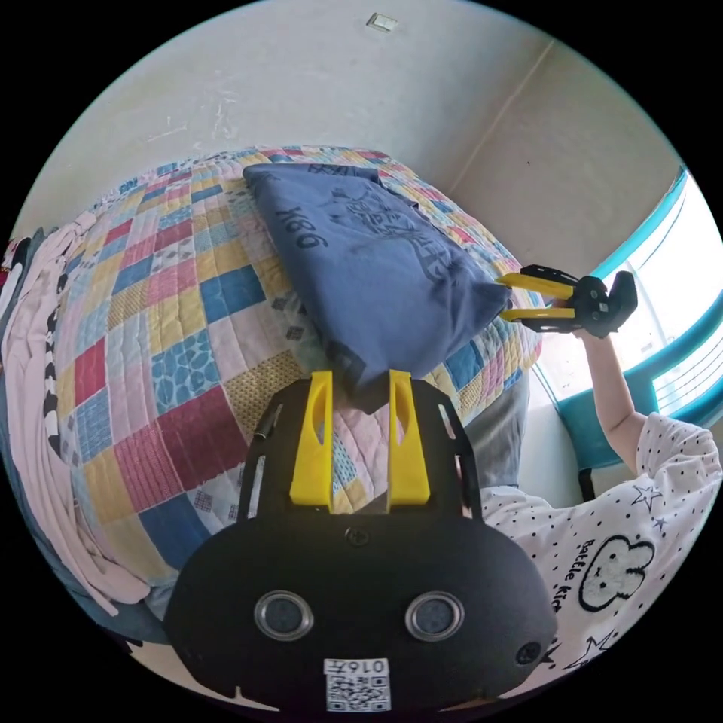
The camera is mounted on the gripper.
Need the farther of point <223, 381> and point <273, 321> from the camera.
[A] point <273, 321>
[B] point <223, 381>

[A] point <273, 321>

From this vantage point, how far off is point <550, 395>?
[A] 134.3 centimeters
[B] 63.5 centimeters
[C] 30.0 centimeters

[A] 134.3 centimeters

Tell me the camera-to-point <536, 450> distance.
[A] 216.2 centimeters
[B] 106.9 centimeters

[B] 106.9 centimeters

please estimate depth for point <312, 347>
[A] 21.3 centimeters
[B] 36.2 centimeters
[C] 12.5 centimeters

[A] 21.3 centimeters

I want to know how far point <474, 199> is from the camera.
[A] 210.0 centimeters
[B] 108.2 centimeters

[B] 108.2 centimeters

